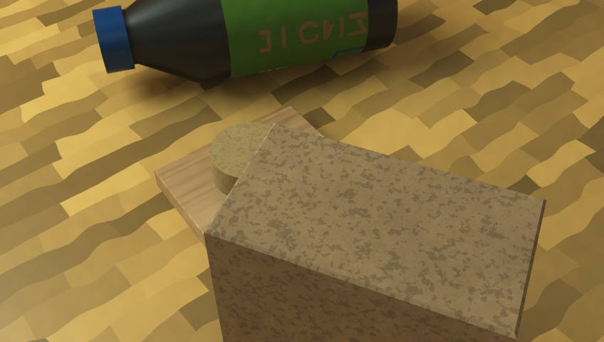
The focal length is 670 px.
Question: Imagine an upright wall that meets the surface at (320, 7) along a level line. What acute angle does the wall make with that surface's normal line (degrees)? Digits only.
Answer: 60

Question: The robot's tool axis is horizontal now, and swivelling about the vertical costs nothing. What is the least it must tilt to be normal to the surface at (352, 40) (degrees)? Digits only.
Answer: 12

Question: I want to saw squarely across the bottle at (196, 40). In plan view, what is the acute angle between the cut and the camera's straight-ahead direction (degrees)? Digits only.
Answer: 17

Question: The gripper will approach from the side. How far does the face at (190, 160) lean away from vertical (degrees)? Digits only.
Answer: 90

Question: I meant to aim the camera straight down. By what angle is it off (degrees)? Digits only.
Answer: 43

